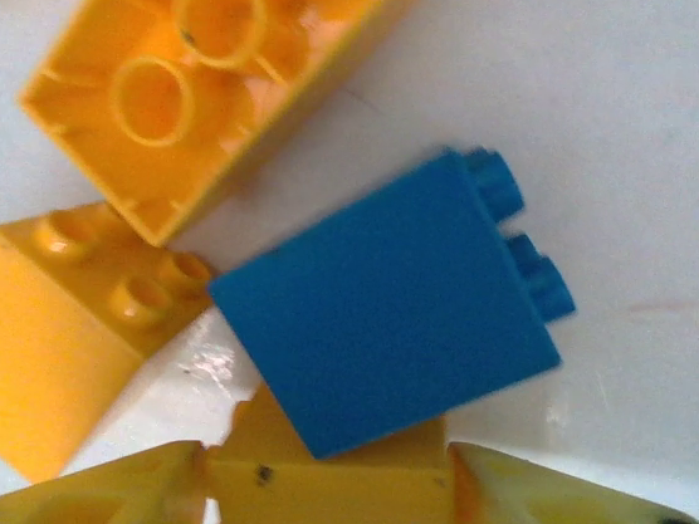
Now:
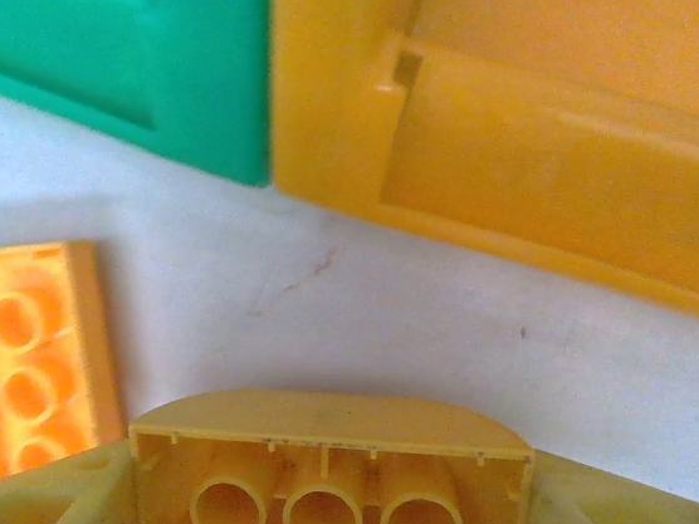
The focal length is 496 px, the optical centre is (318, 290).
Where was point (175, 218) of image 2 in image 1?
out of view
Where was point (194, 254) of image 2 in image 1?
out of view
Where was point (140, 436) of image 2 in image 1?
moved
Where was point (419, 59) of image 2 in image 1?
moved
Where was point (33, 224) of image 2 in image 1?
out of view
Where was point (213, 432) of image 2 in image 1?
moved
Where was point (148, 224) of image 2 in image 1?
out of view
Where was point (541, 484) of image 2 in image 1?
on the gripper
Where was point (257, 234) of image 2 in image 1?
out of view
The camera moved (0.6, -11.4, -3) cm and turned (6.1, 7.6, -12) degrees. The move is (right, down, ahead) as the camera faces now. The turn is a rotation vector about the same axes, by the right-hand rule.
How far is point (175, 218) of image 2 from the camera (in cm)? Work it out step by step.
Match in image 1: out of view, so can't triangulate
Estimated depth ~ 10.7 cm
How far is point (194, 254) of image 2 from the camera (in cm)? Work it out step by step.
Match in image 1: out of view, so can't triangulate
Estimated depth ~ 10.8 cm
